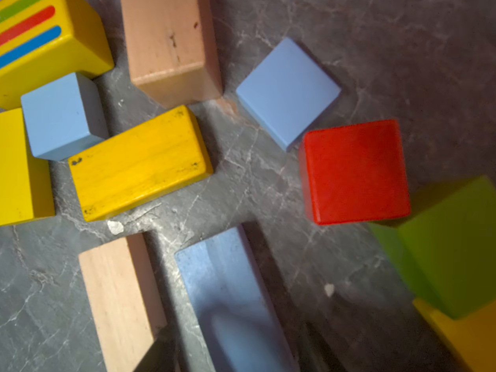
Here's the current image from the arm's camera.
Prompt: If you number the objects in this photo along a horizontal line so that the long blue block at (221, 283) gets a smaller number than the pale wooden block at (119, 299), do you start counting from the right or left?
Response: right

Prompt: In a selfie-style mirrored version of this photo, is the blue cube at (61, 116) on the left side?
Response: no

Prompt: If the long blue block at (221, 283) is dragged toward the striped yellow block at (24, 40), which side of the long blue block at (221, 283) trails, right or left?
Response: right

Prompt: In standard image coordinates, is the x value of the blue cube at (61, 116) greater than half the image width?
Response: no

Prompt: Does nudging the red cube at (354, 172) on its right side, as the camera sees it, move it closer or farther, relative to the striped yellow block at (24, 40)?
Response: closer

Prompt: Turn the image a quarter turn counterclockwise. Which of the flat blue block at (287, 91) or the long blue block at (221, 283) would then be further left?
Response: the flat blue block

